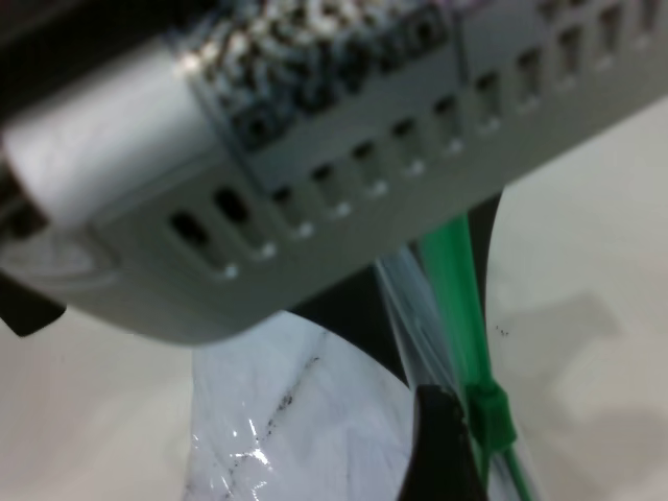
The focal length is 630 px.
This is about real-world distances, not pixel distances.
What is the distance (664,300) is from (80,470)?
314 mm

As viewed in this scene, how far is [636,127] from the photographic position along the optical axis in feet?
1.136

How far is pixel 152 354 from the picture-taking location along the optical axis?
0.373 metres

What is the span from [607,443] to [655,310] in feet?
0.221

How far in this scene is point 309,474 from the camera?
0.318 metres

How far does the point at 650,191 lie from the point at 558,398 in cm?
11.9

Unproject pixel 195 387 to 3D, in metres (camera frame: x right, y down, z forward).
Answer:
(-0.074, 0.074, 0.357)

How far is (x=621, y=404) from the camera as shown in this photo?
0.285 m

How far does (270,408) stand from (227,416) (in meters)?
0.025

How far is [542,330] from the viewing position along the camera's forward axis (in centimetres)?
31.1

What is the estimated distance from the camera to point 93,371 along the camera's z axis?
38.0 cm

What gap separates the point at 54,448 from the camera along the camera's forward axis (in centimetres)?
36.4

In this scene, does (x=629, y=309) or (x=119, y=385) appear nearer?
(x=629, y=309)

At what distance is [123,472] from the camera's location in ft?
1.130

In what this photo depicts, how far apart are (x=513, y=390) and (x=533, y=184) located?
116 mm

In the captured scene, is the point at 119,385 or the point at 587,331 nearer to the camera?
the point at 587,331

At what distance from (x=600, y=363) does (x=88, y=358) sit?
28.5cm

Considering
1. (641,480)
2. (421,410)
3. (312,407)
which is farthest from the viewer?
(312,407)

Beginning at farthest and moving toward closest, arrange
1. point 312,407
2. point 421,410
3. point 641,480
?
point 312,407
point 641,480
point 421,410

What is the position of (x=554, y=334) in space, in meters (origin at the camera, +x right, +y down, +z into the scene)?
(0.109, 0.038, 0.308)

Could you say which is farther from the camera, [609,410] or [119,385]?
[119,385]

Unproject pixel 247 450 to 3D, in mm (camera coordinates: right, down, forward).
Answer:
(-42, 102, 333)

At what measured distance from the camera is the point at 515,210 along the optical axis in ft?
1.132
